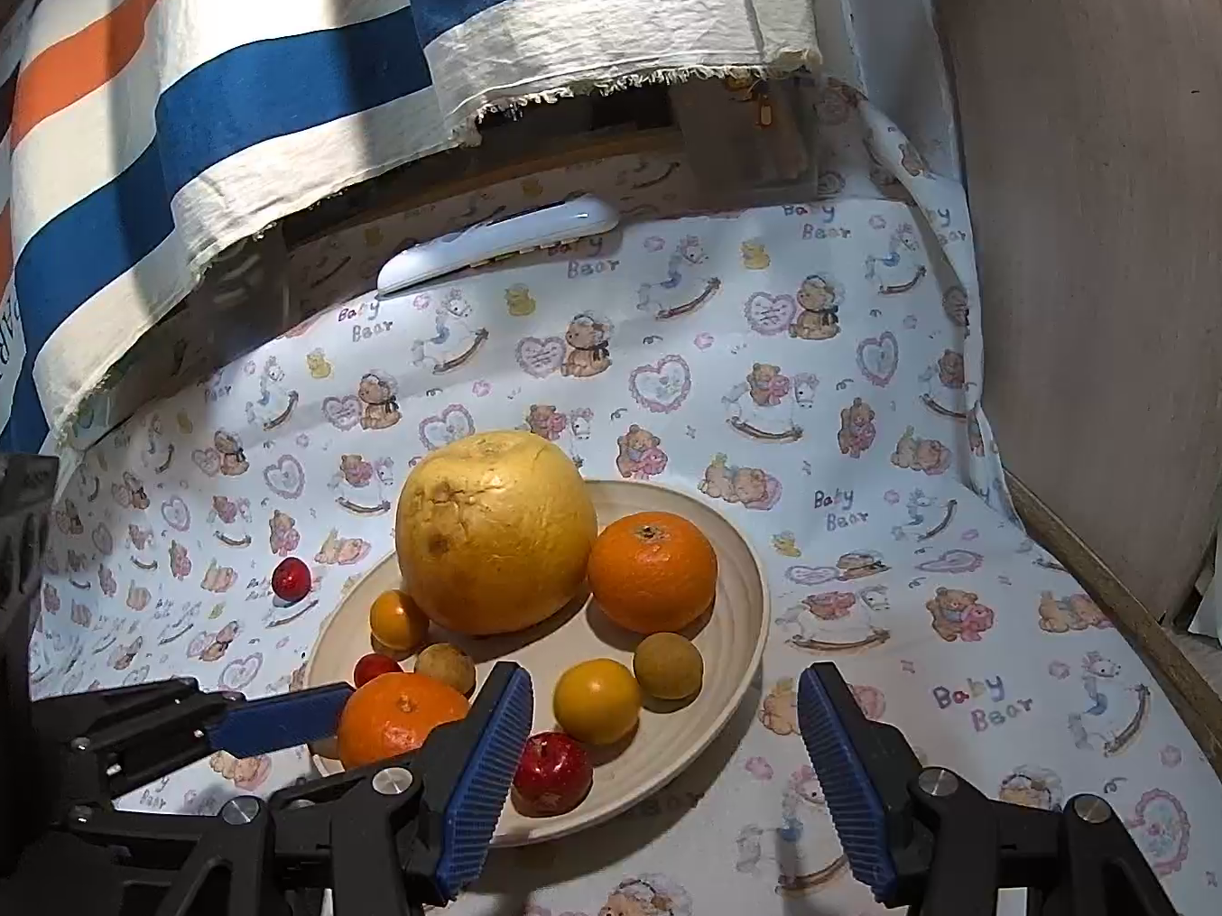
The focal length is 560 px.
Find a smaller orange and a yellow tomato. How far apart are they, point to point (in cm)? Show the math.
Smaller orange: at (653, 565), depth ≈ 19.8 cm
Yellow tomato: at (598, 695), depth ≈ 16.3 cm
Offset in the image plane ≈ 4.1 cm
Depth offset = 19.8 - 16.3 = 3.5 cm
Distance = √(offset in the image plane² + depth offset²) = √(4.1² + 3.5²) = 5.4 cm
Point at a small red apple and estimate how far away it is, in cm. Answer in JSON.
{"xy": [553, 777], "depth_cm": 15.0}
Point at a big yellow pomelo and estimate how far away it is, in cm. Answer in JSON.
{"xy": [493, 516], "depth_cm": 19.1}
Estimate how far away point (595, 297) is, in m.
0.28
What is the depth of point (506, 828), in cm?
14.2
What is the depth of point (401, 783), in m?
0.07
